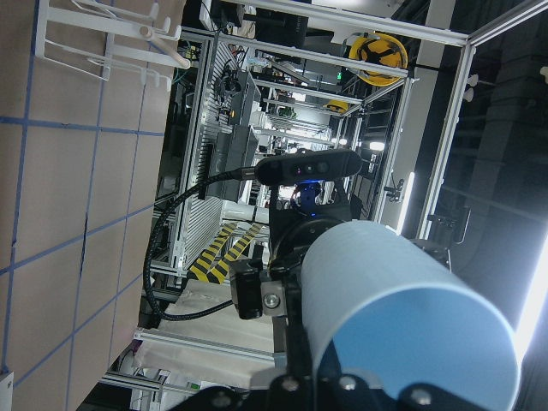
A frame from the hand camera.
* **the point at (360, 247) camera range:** 16.2 cm
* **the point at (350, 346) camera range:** 18.2 cm
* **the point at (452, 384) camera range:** 16.7 cm
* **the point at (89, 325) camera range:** 101.5 cm
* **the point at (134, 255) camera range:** 125.9 cm
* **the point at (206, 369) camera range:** 220.6 cm
